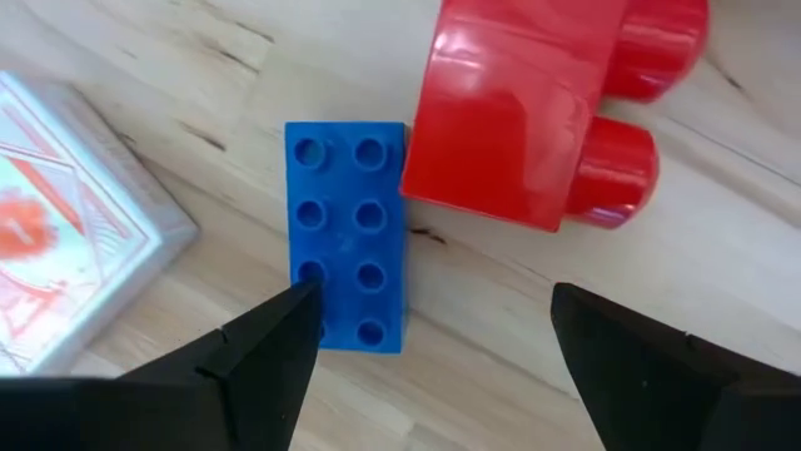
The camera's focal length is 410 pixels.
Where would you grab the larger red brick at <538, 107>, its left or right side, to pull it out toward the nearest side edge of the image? Right
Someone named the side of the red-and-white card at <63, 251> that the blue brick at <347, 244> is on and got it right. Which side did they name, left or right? Right
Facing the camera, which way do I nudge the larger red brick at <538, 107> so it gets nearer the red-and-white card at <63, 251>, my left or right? Right
